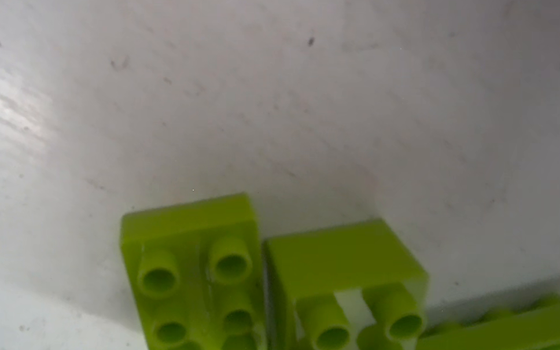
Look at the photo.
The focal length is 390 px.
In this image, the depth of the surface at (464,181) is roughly 0.117 metres.
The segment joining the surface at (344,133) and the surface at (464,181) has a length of 0.038 metres.
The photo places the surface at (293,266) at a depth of 0.098 metres.
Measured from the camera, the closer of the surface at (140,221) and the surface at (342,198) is the surface at (140,221).
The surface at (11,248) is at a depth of 0.084 metres.
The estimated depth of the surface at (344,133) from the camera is 0.099 metres.
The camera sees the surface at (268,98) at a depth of 0.088 metres.
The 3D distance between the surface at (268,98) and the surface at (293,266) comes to 0.038 metres.
